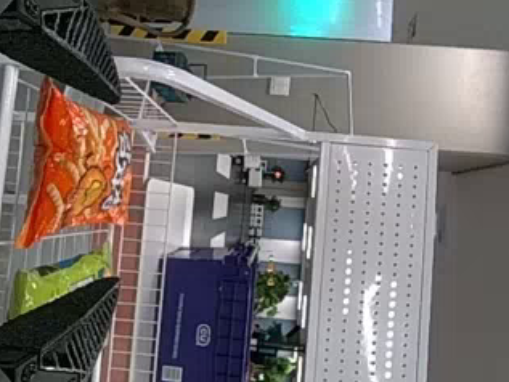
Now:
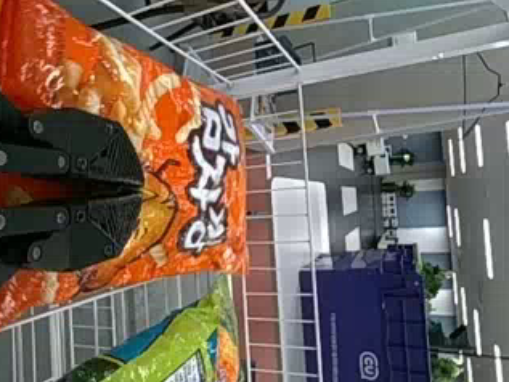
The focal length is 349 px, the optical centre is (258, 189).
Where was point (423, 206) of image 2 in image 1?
[285, 220]
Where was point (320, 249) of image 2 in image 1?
[181, 243]
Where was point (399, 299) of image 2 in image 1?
[232, 284]
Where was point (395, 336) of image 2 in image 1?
[226, 311]
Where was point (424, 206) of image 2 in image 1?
[286, 220]
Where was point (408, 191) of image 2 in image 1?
[275, 205]
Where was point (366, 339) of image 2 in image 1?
[204, 314]
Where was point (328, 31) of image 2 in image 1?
[220, 58]
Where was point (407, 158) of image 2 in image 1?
[278, 175]
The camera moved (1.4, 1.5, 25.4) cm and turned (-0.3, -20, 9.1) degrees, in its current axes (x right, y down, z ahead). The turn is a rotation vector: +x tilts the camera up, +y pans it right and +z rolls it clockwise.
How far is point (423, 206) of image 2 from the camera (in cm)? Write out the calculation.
Match in image 1: (285, 220)
Lens distortion: small
With the camera's turn undone = (285, 220) rotated by (0.3, 20, -9.1) degrees = (421, 206)
Shift in x = 421 - 423 = -2 px, too small to triangulate
Depth by eye ≈ 963.8 cm
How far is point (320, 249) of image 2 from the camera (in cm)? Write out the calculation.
Match in image 1: (181, 243)
Lens distortion: small
With the camera's turn undone = (181, 243) rotated by (0.3, 20, -9.1) degrees = (313, 242)
Shift in x = 313 - 320 = -7 px, too small to triangulate
Depth by eye ≈ 115.3 cm
